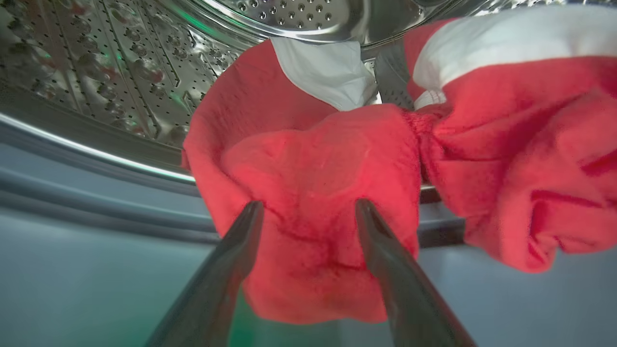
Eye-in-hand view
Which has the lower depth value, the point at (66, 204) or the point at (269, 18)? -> the point at (66, 204)
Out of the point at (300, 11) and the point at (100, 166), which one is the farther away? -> the point at (300, 11)
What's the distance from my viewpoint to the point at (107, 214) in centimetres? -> 11.3 centimeters
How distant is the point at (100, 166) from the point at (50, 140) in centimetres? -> 2.4 centimeters
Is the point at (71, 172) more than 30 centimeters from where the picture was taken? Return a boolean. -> false
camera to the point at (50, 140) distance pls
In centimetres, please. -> 10.8 centimeters
